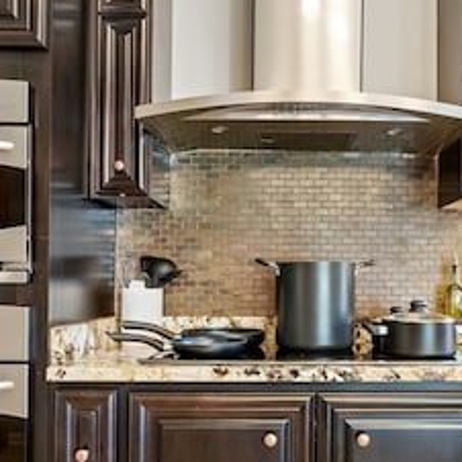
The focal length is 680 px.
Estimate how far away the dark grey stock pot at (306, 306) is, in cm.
197.0
